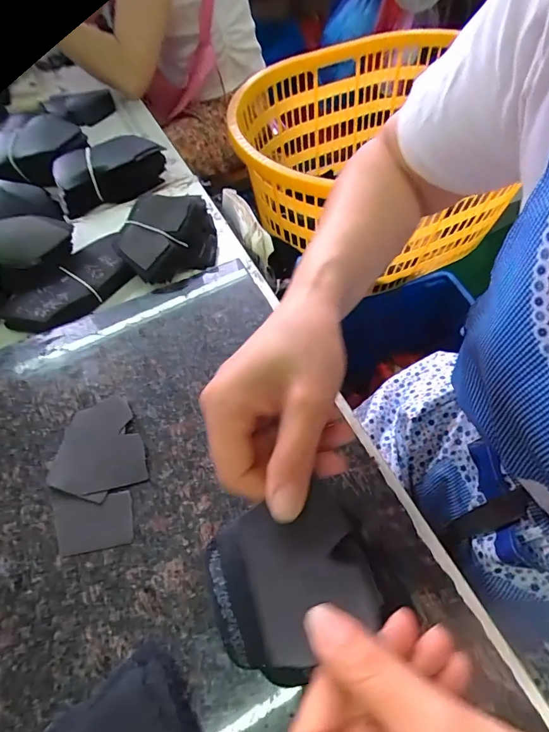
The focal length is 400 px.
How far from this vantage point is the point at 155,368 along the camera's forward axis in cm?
36.6

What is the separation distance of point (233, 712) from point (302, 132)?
0.968 metres

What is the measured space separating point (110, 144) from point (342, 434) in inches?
20.95

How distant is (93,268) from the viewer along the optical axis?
44.5 centimetres

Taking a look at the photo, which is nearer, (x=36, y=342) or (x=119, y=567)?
(x=119, y=567)

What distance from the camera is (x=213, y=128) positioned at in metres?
0.933

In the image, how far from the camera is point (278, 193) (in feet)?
2.157

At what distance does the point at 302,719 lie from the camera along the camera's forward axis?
16.1cm

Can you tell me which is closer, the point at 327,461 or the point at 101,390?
the point at 327,461

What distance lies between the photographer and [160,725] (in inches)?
8.20

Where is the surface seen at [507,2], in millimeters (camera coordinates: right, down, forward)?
(123, -192, 211)

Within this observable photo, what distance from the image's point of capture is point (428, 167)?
296 mm

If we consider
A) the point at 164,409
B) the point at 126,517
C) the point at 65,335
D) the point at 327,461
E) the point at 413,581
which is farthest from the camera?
the point at 65,335

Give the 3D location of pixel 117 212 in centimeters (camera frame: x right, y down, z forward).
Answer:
(-20.9, -20.5, 53.5)

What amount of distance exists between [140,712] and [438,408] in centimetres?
33.6

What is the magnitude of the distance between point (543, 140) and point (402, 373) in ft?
1.005

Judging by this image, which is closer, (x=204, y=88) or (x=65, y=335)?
(x=65, y=335)

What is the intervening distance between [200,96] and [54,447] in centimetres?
87.6

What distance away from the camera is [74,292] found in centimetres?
42.4

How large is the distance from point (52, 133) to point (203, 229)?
12.45 inches

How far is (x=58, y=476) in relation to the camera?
0.306 m

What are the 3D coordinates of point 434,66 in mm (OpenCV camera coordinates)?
(112, -209, 280)

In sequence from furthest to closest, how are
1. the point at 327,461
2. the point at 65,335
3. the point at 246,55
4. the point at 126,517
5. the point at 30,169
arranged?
the point at 246,55 → the point at 30,169 → the point at 65,335 → the point at 126,517 → the point at 327,461
